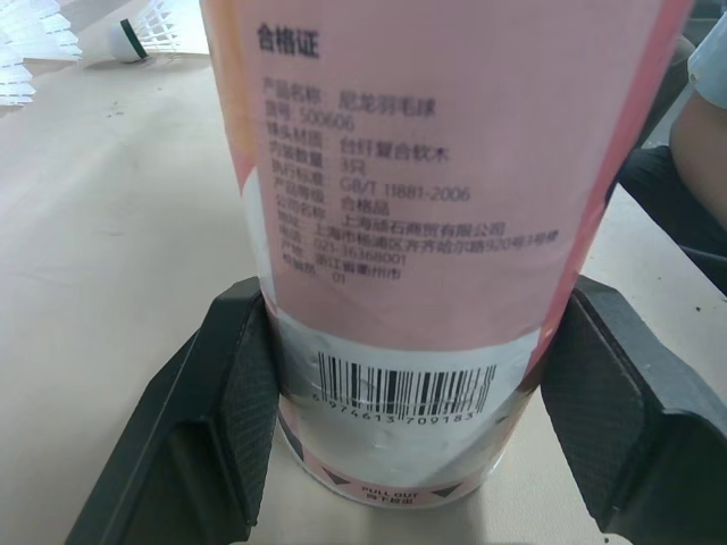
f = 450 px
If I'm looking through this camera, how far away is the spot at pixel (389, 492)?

Approximately 8.6 centimetres.

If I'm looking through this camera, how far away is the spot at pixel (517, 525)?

Approximately 8.8 centimetres.

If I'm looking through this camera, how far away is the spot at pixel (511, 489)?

Approximately 9.3 centimetres.

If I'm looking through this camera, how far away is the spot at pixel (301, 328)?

Approximately 6.6 centimetres.

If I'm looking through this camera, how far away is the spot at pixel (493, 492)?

Approximately 9.3 centimetres.

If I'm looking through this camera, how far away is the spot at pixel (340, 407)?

Approximately 7.2 centimetres.

